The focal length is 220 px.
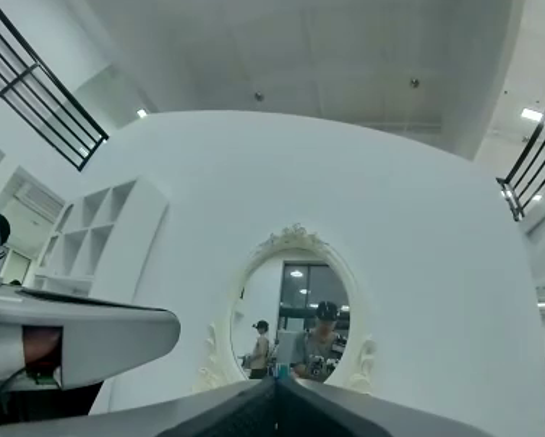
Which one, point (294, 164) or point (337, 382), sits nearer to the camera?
point (337, 382)

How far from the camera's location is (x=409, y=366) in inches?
20.24

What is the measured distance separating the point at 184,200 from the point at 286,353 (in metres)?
1.013

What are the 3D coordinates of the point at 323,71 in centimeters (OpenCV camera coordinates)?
(93.1, -287.1, 395.8)

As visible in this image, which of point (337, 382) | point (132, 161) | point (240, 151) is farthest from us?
point (132, 161)

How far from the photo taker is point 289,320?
752 millimetres

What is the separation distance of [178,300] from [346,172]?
39.20 inches

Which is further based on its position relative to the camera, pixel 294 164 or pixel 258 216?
pixel 294 164

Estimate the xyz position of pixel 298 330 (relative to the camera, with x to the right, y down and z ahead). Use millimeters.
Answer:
(95, 406, 721)

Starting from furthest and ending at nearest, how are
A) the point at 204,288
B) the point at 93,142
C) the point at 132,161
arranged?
the point at 93,142, the point at 132,161, the point at 204,288

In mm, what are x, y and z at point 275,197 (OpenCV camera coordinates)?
(14, -103, 1078)

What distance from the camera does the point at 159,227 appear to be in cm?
119.0

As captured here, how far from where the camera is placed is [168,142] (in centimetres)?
180.6

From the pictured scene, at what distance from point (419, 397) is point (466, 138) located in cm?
508.0

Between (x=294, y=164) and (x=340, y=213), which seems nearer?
(x=340, y=213)

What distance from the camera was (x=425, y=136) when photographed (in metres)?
4.380

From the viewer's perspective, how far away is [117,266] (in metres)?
0.936

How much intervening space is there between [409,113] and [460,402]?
519.5 cm

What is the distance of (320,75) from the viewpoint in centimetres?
403.2

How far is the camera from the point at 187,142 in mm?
1694

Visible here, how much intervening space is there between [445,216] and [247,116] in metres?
1.492

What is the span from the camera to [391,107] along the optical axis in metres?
4.146

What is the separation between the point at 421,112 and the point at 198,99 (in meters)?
4.698
